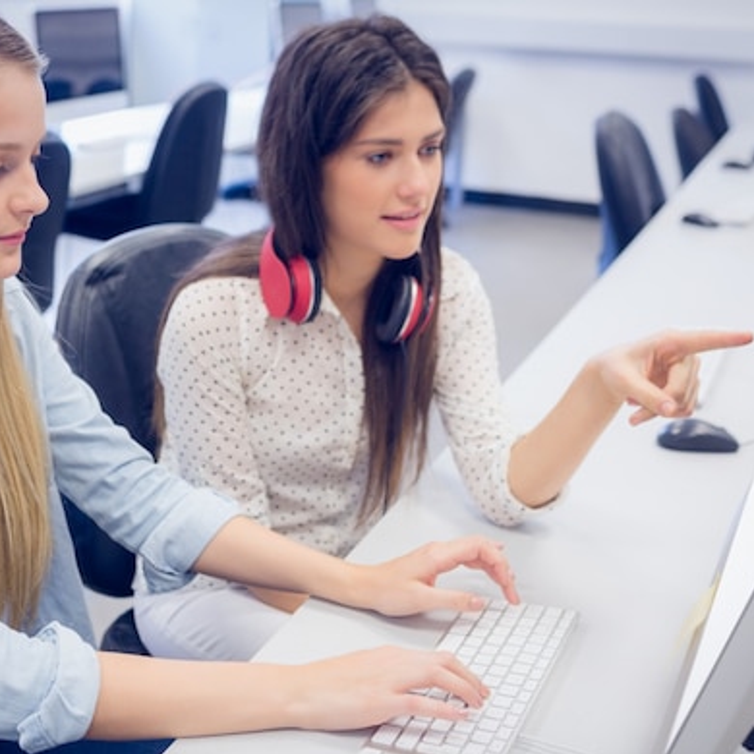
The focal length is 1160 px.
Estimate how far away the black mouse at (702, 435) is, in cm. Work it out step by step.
Opposite edges: (656, 437), (738, 441)
Actual size ~ 10.2 cm
Apparent size = sqrt((738 - 656)**2 + (441 - 437)**2) = 82 px
Distance = focal length * actual size / apparent size = 1160 * 10.2 / 82 = 144.3 cm
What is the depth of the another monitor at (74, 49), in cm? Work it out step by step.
Opposite edges: (79, 8), (79, 97)
Actual size ~ 28.3 cm
Apparent size = 97 - 8 = 89 px
Distance = focal length * actual size / apparent size = 1160 * 28.3 / 89 = 368.9 cm
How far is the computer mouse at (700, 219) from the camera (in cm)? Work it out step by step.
Opposite edges: (681, 218), (719, 224)
Actual size ~ 9.0 cm
Apparent size = sqrt((719 - 681)**2 + (224 - 218)**2) = 38 px
Distance = focal length * actual size / apparent size = 1160 * 9.0 / 38 = 274.7 cm
